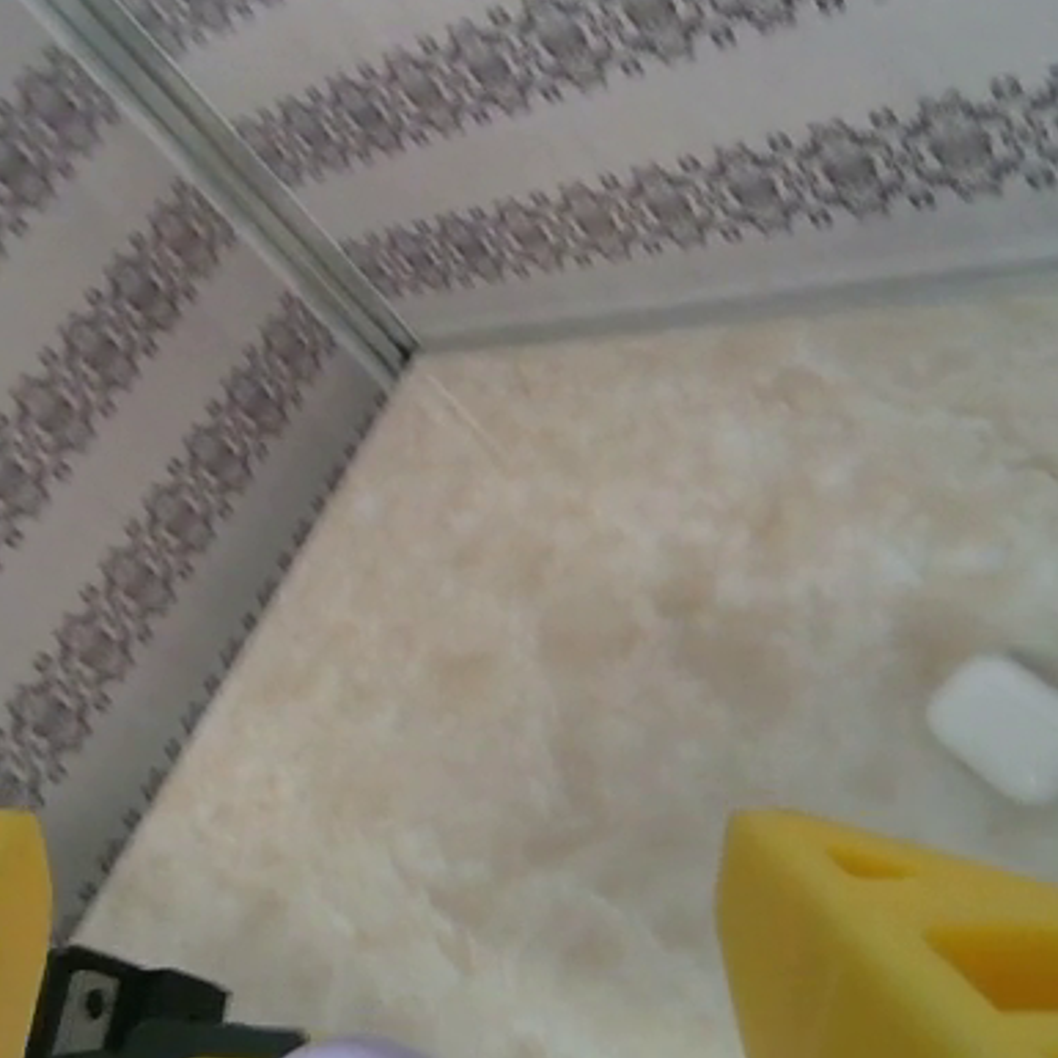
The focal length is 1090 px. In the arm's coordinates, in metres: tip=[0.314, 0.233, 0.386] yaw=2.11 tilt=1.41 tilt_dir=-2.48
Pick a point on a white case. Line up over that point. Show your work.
White case: at (1015, 726)
Spot straight below the gripper: below the image
Error right in the image ~ 0.042 m
Error up in the image ~ 0.211 m
Image right, in the arm's axes = (cos(yaw), sin(yaw)) = (cos(2.11), sin(2.11)) = (-0.513, 0.858)
Image up, in the arm's axes = (-sin(yaw), cos(yaw)) = (-0.858, -0.513)
Move = error right * image right + error up * image up = 0.042 * (-0.513, 0.858) + 0.211 * (-0.858, -0.513) = (-0.203, -0.072) m
Goal = tip + move = (0.314, 0.233) + (-0.203, -0.072) = (0.111, 0.161) m
Length of the move = sqrt((-0.203)**2 + (-0.072)**2) = 0.215 m
Lined up to begin with (within 0.02 m)? 0.215 >= 0.02, so no
